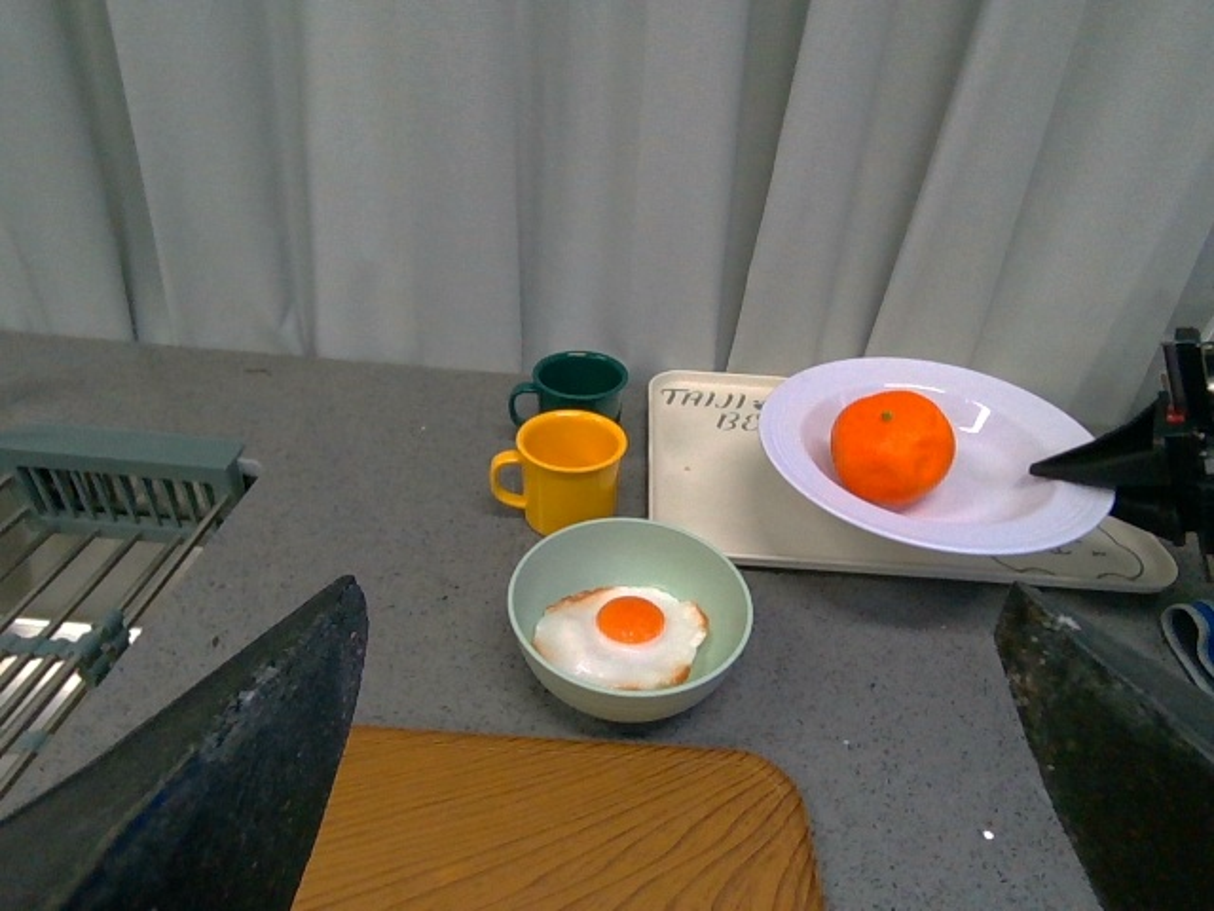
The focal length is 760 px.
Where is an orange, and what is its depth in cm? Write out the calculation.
Location: (892, 437)
Edges: (835, 468), (951, 429)
Apparent span = sqrt((951 - 835)^2 + (468 - 429)^2) = 122 px
True span: about 7.9 cm
Depth = focal length * true span / apparent span = 760 * 7.9 / 122 = 49.2 cm
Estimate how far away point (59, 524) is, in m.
0.627
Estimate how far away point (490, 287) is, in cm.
70.8
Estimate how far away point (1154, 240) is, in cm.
62.1
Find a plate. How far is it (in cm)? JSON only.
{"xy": [993, 511], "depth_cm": 48.2}
